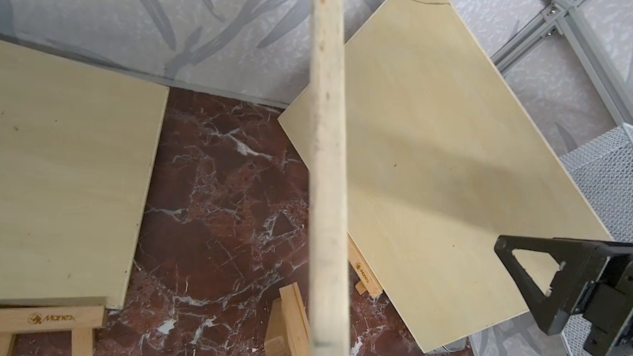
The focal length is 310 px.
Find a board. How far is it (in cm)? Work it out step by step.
Location: (22, 135)
Edge pixels: (18, 303), (26, 47)
Apparent size = √((26 − 18)² + (303 − 47)²) = 256 px
Actual size ≈ 30.5 cm
Depth = focal length × actual size / apparent size = 310 × 30.5 / 256 = 36.9 cm
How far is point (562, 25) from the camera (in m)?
0.554
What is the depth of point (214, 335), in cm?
42.5
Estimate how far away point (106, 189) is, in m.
0.382
